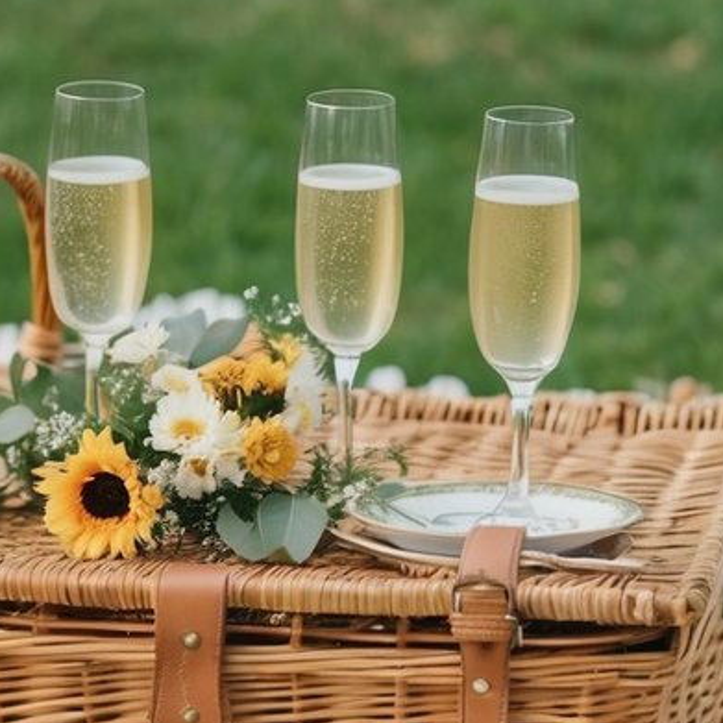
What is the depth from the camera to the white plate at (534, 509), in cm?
249.2
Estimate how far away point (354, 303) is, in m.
2.40
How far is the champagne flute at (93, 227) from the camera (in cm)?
250.4
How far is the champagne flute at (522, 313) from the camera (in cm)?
235.7
